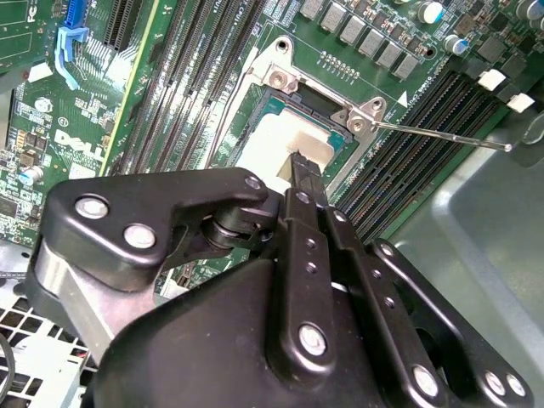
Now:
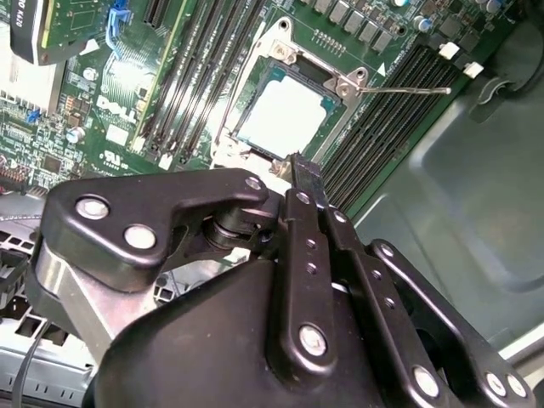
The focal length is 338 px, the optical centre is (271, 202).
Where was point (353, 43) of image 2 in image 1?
[368, 68]
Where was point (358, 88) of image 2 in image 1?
[373, 123]
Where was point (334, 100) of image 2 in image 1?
[344, 136]
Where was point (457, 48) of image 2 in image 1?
[502, 77]
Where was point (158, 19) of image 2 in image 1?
[123, 40]
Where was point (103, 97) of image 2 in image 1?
[62, 131]
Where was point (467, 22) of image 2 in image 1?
[512, 42]
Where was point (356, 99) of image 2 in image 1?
[371, 135]
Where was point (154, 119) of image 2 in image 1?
[125, 157]
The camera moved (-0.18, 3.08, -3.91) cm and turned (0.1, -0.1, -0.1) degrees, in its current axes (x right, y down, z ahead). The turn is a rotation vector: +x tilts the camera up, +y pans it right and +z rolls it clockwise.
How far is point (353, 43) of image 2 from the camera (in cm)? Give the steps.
Same point in image 1: (368, 68)
Lens distortion: small
Corrected for the turn = (368, 68) rotated by (-0.1, 0.1, 0.1) degrees = (369, 69)
Parallax in y = 69 - 43 = 26 px
Pixels from centre = 69 - 202 = -133 px
Depth = (focal length * move down - pixels from centre * move ahead) / parallax = (338 * 3.08 - (-133) * (-3.91)) / 26 = (1041.04 - 520.03) / 26 = 521.01 / 26 = 20.0 cm
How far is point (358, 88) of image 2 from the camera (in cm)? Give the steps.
Same point in image 1: (373, 123)
Lens distortion: small
Corrected for the turn = (373, 123) rotated by (-0.1, 0.1, 0.1) degrees = (374, 124)
Parallax in y = 124 - 88 = 36 px
Pixels from centre = 124 - 202 = -78 px
Depth = (focal length * move down - pixels from centre * move ahead) / parallax = (338 * 3.08 - (-78) * (-3.91)) / 36 = (1041.04 - 304.98) / 36 = 736.06 / 36 = 20.4 cm
